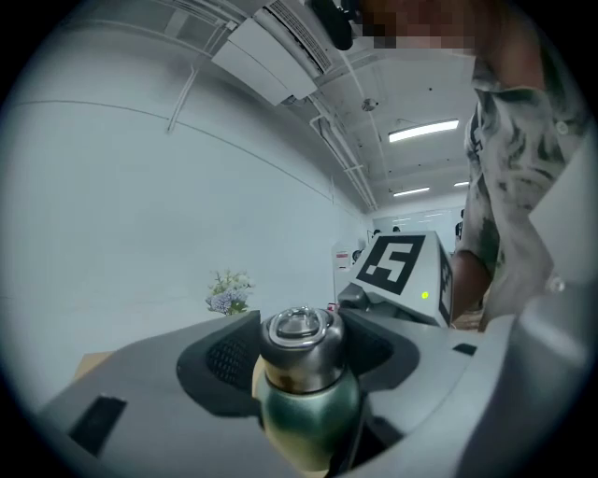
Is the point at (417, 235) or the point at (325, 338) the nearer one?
The point at (325, 338)

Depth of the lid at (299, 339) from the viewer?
0.069 metres

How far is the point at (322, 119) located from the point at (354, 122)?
1.244 metres

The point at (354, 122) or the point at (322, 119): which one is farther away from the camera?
The point at (354, 122)

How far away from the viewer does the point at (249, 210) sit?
1.160 metres

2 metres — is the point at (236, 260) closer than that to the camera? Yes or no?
Yes

